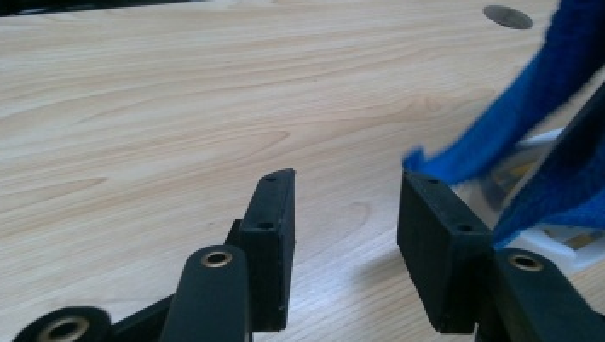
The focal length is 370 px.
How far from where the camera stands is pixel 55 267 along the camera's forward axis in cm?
15.3

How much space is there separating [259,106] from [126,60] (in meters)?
0.10

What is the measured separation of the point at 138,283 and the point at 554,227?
0.18 m

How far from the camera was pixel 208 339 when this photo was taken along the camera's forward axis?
0.165 ft

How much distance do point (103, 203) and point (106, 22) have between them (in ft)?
0.56

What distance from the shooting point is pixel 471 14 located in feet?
1.18

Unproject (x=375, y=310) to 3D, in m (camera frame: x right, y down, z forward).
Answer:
(0.031, 0.059, 0.153)

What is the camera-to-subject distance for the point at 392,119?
0.782ft

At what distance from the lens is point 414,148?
0.728 feet

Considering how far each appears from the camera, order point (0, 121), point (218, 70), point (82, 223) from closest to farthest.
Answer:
1. point (82, 223)
2. point (0, 121)
3. point (218, 70)

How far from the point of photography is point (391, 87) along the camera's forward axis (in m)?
0.26

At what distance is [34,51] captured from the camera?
249 millimetres

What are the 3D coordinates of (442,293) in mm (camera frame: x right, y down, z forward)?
(29, 25, 75)

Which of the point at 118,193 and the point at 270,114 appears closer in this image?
the point at 118,193

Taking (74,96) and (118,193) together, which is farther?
(74,96)

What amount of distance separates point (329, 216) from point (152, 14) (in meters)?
0.23

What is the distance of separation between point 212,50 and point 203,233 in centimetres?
15.6

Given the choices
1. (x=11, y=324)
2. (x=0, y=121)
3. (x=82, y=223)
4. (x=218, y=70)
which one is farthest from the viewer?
(x=218, y=70)

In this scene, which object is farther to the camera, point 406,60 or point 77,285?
point 406,60

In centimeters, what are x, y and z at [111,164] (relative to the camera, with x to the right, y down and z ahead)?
(-9.8, -0.3, 19.2)

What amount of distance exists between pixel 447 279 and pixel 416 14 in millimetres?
331

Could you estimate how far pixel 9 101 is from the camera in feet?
0.71

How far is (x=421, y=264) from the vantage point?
0.283 feet
